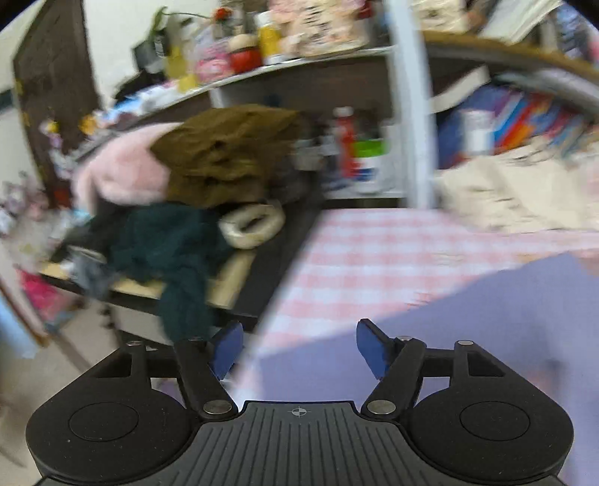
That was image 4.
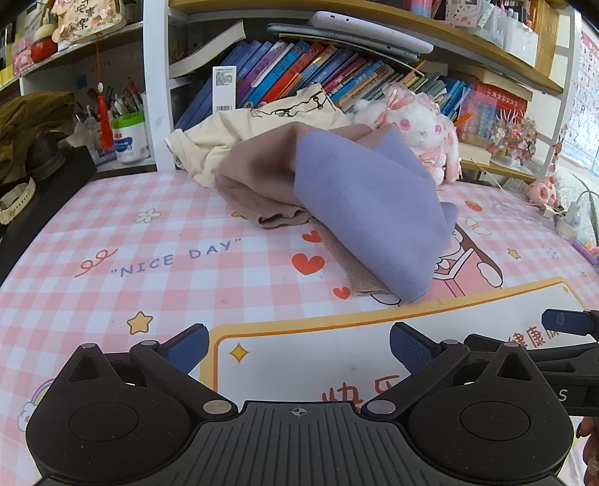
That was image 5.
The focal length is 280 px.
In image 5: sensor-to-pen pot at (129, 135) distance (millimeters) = 454
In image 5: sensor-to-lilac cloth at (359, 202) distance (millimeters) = 256
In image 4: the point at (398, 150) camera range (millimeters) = 507
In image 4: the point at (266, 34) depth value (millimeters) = 419
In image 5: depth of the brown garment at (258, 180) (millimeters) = 314
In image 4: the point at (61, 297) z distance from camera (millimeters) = 1438
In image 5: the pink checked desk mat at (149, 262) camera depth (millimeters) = 277
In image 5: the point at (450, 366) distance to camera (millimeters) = 75
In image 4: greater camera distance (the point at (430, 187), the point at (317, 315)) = point at (430, 187)
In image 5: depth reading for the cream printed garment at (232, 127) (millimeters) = 413
